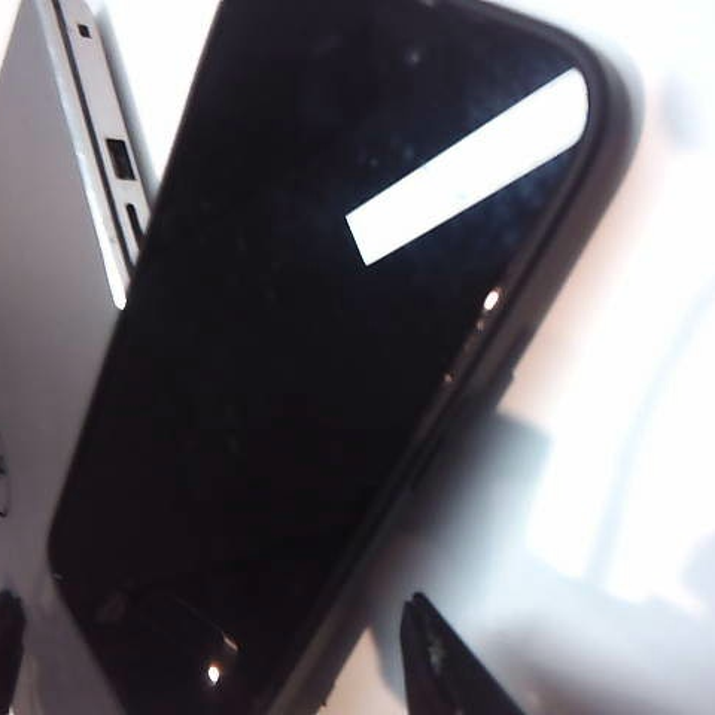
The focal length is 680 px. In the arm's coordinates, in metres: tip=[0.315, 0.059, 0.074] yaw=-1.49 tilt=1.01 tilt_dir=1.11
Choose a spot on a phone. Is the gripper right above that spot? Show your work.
Phone: at (392, 175)
Where the gripper would land: (359, 574)
Offset right in the image: about 0.004 m
Offset up in the image: about 0.064 m
Image right, in the arm's axes = (cos(yaw), sin(yaw)) = (cos(-1.49), sin(-1.49)) = (0.081, -0.997)
Image up, in the arm's axes = (-sin(yaw), cos(yaw)) = (0.997, 0.081)
Move = offset right * image right + offset up * image up = 0.004 * (0.081, -0.997) + 0.064 * (0.997, 0.081) = (0.064, 0.001) m
New position = tip + move = (0.315, 0.059) + (0.064, 0.001) = (0.379, 0.060) m
Length of the move = sqrt(0.064^2 + 0.001^2) = 0.064 m
Lined up (within 0.02 m)? 0.064 >= 0.02, so no
